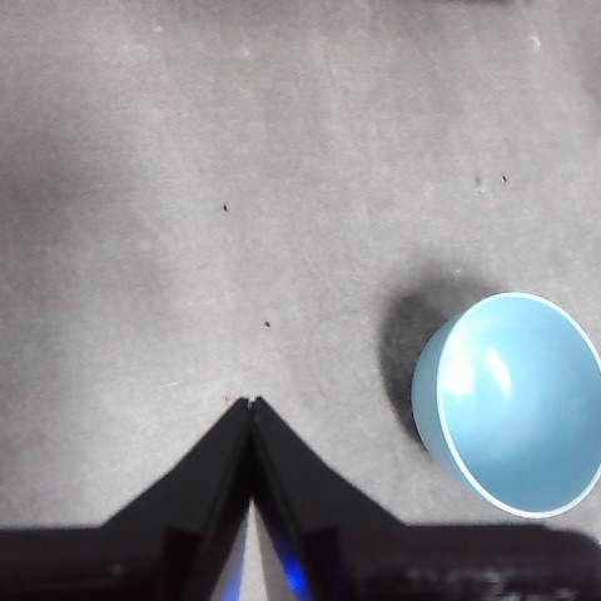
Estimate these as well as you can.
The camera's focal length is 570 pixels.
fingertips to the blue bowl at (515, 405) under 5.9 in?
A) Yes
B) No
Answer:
B
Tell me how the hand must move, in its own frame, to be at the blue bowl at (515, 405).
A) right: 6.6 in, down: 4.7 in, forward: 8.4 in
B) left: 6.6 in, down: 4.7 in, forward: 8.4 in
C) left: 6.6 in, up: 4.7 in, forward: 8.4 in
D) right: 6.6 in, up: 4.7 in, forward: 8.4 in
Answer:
A
